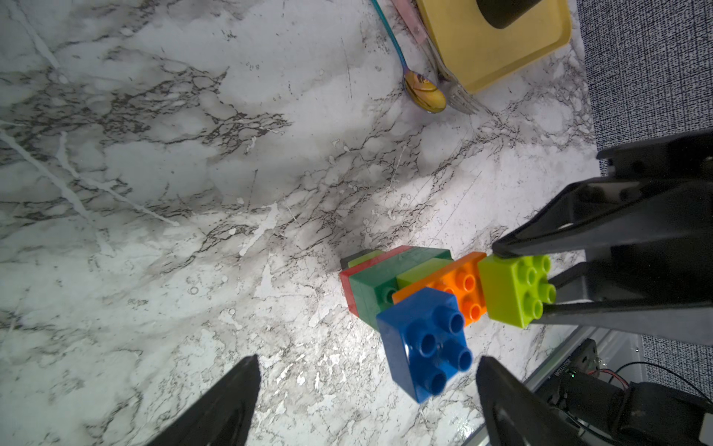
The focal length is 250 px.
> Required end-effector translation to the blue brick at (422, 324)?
The move is 0.021 metres right, 0.017 metres up and 0.005 metres forward.
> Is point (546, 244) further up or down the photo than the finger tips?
In the photo, point (546, 244) appears further up.
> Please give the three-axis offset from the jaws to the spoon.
0.068 metres right, 0.083 metres up and 0.224 metres forward in the hand's frame.
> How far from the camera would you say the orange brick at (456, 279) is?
The camera is 0.127 metres from the orange brick at (456, 279).
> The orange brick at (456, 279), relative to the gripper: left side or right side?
For the orange brick at (456, 279), it's right.
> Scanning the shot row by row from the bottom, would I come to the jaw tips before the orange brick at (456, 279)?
Yes.
